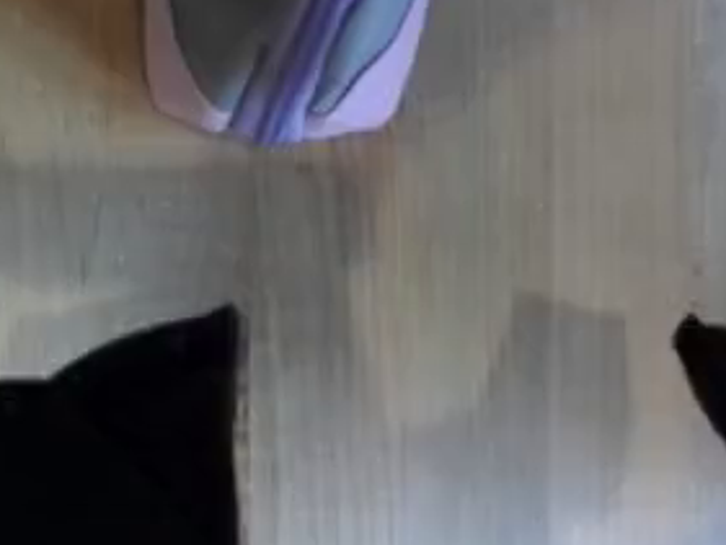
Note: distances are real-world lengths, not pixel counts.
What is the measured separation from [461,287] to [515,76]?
6.7 centimetres

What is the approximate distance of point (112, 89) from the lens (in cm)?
26.8

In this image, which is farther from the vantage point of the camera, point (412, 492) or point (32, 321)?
point (412, 492)

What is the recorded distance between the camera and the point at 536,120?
299 millimetres

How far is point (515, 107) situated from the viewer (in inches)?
11.70

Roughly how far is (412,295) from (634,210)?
0.076 m

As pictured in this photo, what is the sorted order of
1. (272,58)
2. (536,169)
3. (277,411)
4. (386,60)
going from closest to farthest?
(272,58) → (386,60) → (277,411) → (536,169)

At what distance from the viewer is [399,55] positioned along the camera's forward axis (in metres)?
0.260

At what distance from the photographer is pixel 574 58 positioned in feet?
0.992

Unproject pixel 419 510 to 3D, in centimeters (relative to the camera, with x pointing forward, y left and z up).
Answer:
(28.5, -1.7, -7.2)

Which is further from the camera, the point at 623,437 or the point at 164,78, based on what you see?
the point at 623,437

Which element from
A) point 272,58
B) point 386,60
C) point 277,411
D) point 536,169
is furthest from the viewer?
point 536,169

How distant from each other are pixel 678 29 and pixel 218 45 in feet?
0.516

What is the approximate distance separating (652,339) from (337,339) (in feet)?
0.327

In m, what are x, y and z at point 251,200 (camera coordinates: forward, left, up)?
(0.277, 0.033, 0.021)

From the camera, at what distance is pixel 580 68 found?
0.303 metres

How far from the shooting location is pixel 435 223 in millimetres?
290

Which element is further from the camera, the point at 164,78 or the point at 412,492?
the point at 412,492

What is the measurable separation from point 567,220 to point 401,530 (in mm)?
107

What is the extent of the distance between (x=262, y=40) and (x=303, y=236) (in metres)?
0.075

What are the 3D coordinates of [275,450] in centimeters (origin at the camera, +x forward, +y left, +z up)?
(27.6, 2.6, -5.3)

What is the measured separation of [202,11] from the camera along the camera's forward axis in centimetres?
22.9

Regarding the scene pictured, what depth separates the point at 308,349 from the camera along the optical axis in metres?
0.279
